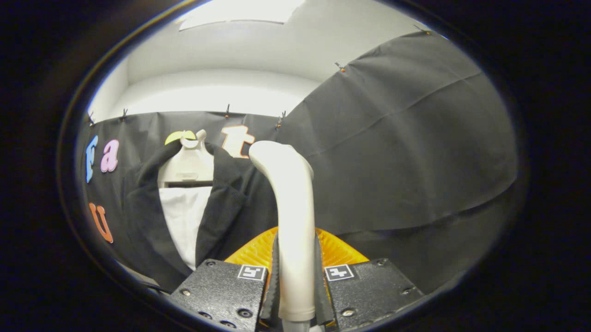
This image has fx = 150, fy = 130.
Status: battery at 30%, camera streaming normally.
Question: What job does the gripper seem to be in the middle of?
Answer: Possibly handling a pale curved object near a hanging garment

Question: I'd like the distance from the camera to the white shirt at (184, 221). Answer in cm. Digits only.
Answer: 18.3

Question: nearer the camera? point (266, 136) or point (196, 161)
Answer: point (196, 161)

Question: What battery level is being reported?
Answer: 30%

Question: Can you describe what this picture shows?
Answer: A fisheye view past a gripper with a pale curved object in the middle, facing dark fabric with colourful letters and a black and white garment hanging on it.

